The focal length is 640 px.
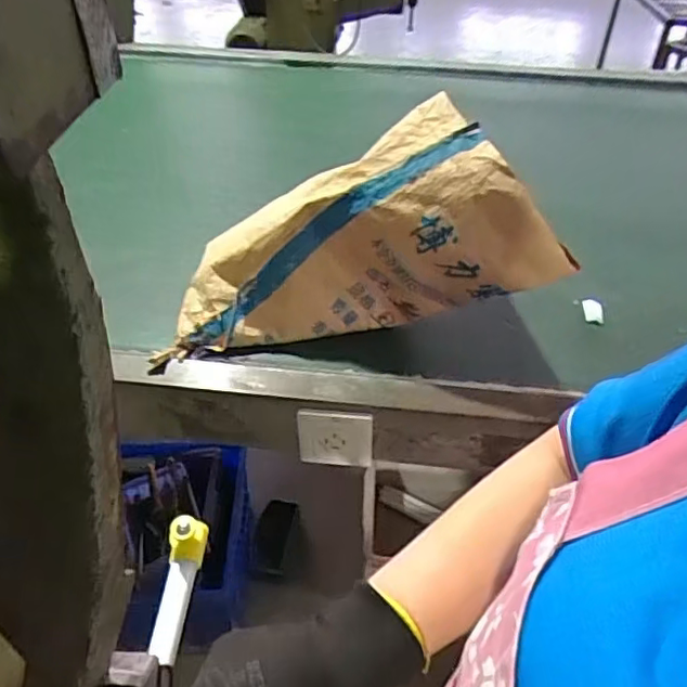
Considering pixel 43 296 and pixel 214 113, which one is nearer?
pixel 43 296

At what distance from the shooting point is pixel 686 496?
0.723 feet

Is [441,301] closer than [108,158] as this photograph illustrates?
Yes

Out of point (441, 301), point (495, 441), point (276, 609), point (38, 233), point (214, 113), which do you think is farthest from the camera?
point (276, 609)

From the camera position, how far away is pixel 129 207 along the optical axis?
1.088m

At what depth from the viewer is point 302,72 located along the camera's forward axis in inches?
66.00

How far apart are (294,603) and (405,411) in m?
1.035

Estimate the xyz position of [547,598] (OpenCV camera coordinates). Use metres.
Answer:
(0.072, 0.090, 0.225)

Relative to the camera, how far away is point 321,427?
2.504 ft

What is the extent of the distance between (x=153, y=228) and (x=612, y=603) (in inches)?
38.75

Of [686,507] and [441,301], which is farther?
[441,301]

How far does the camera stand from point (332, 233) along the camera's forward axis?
31.36 inches

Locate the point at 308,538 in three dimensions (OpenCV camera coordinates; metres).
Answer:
(-0.095, 0.526, 1.742)

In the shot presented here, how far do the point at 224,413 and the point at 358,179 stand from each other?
338mm

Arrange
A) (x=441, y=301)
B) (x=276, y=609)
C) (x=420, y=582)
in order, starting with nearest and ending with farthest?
(x=420, y=582) → (x=441, y=301) → (x=276, y=609)

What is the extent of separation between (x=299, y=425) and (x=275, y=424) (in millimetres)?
32

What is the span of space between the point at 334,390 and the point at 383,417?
0.066 metres

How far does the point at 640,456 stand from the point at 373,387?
1.720 feet

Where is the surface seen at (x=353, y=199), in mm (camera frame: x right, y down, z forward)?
(12, -171, 765)

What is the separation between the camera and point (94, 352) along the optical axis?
16.3 centimetres

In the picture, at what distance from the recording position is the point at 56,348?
156 millimetres

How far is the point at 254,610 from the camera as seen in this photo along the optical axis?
1529mm

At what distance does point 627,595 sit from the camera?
0.686 ft
